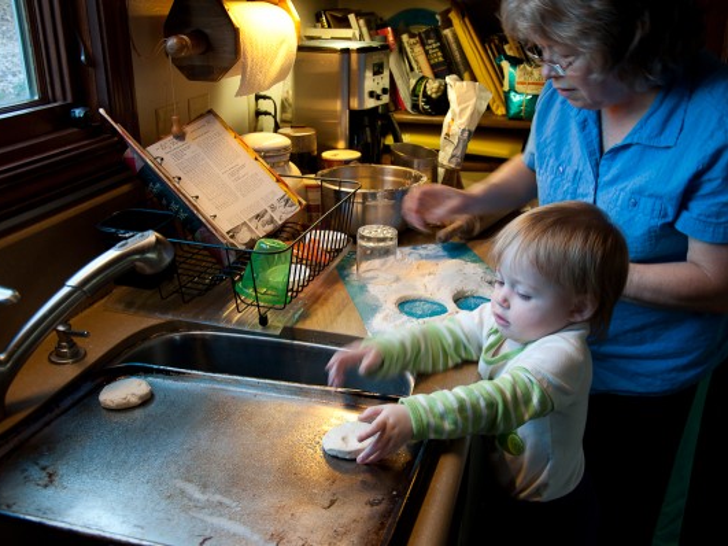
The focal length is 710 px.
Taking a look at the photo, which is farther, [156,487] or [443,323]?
[443,323]

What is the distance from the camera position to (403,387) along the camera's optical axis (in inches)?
43.1

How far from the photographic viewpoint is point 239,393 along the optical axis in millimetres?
1015

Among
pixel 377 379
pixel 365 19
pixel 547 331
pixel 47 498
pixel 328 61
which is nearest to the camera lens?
pixel 47 498

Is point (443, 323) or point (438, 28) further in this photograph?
point (438, 28)

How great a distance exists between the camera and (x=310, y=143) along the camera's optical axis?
1.79 metres

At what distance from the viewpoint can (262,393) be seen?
1016 millimetres

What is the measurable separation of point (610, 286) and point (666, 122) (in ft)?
0.87

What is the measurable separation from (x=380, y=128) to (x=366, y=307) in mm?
957

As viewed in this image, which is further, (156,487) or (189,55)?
(189,55)

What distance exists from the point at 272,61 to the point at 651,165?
812mm

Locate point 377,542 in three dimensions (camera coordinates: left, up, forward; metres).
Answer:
(-0.01, -0.28, 0.74)

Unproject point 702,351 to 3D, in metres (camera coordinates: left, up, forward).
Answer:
(-0.53, -0.12, 1.11)

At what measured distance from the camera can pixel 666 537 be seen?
1.44 m

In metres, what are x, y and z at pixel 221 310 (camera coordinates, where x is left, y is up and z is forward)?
(0.24, -0.06, 1.21)

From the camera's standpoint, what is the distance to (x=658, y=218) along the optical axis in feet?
3.36

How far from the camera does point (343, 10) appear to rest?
7.47 ft

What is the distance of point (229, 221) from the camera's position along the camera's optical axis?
129cm

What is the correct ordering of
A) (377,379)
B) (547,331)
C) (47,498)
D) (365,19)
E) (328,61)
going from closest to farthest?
(47,498) → (547,331) → (377,379) → (328,61) → (365,19)

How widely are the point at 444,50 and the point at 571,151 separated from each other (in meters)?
1.27

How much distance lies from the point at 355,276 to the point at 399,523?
68 cm

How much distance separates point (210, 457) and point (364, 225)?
74 centimetres

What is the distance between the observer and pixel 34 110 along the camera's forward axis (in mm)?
1139
